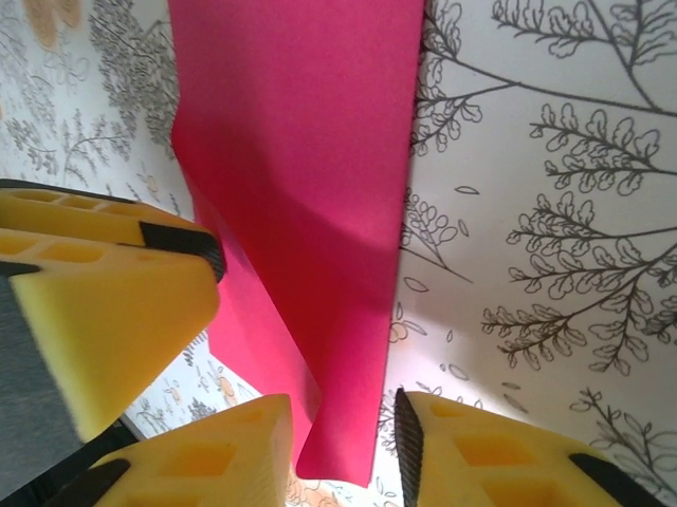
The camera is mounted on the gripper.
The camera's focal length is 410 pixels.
(1) How far is the paper located at (302, 169) from the end effector fingertips? A rough figure will do. Tell me briefly.
Solution: 6 centimeters away.
